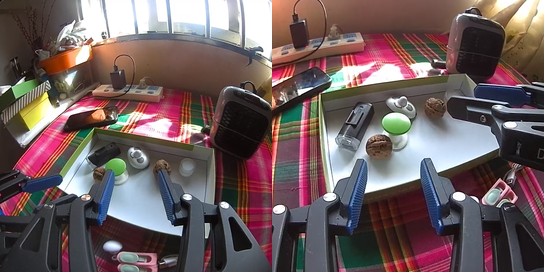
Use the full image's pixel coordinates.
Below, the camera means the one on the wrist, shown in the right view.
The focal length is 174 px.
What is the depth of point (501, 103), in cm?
10.1
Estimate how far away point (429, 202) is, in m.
0.09
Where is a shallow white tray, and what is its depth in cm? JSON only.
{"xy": [461, 153], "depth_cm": 21.1}
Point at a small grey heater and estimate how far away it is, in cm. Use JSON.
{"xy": [475, 51], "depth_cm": 28.5}
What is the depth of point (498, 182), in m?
0.16
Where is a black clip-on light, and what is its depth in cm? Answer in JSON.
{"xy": [355, 126], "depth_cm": 20.1}
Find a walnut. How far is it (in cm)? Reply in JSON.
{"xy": [379, 146], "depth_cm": 18.5}
